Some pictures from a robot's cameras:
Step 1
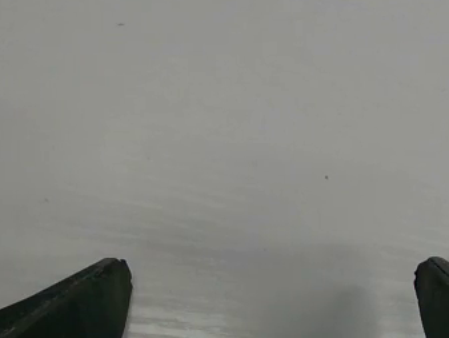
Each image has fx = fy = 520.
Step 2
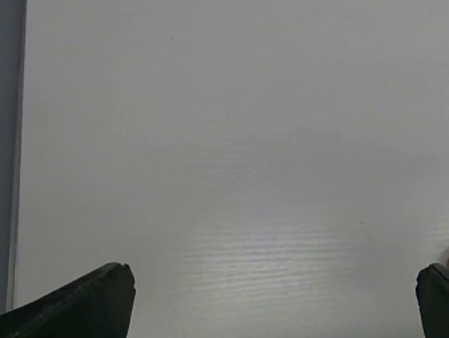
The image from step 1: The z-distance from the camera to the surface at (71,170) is 17.0 cm.
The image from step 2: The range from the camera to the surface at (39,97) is 40.0 cm.
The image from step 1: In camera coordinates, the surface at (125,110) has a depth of 18.0 cm.
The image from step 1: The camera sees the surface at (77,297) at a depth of 11.9 cm.
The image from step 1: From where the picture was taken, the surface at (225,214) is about 16.8 cm away.
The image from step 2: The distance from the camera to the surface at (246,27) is 39.6 cm.
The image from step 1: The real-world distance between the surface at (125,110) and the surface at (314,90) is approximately 6.7 cm.
